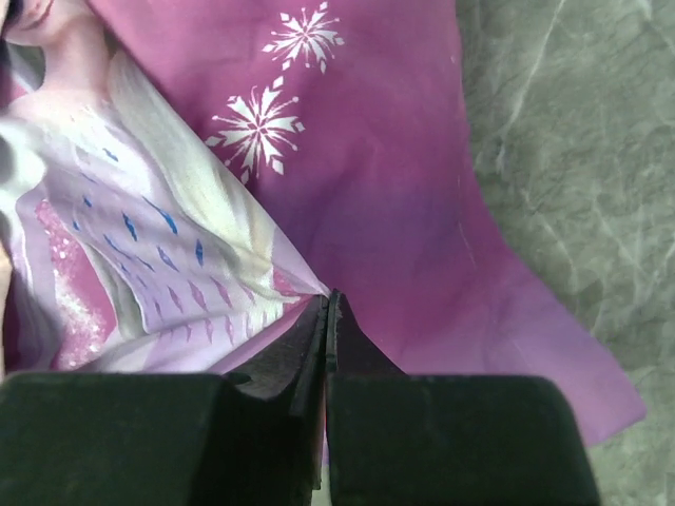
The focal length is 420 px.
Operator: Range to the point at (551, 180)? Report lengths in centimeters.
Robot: 30 centimeters
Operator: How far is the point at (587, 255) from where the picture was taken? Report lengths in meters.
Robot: 0.30 meters
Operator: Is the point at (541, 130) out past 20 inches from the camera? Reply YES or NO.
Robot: NO
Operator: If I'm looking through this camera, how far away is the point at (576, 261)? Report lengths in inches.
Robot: 12 inches
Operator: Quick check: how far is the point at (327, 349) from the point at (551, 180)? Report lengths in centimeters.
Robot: 27 centimeters
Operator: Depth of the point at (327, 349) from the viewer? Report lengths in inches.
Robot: 4 inches
